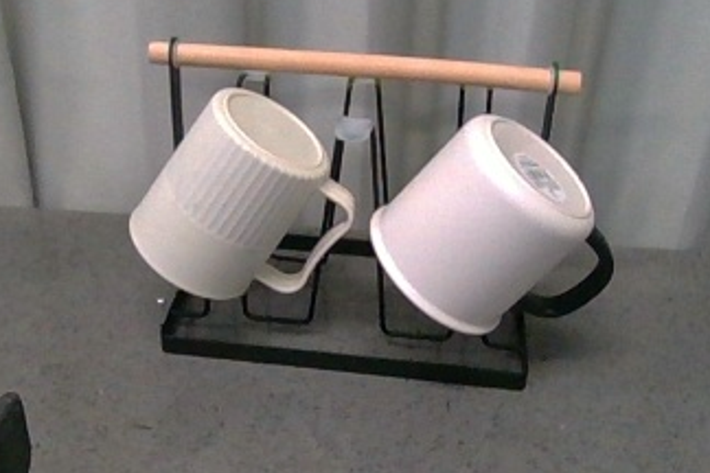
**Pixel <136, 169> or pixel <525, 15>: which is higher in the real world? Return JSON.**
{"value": "pixel <525, 15>"}

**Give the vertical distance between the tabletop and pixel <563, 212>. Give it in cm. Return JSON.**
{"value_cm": 13.6}

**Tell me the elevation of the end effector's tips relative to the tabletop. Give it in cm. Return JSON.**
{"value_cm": 28.0}

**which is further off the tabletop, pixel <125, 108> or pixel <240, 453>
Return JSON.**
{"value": "pixel <125, 108>"}

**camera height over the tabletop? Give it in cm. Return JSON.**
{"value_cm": 35.0}

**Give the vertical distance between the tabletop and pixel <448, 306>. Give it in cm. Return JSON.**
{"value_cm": 7.7}

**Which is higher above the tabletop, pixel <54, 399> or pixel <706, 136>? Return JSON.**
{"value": "pixel <706, 136>"}

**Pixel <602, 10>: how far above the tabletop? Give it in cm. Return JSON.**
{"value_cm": 17.0}

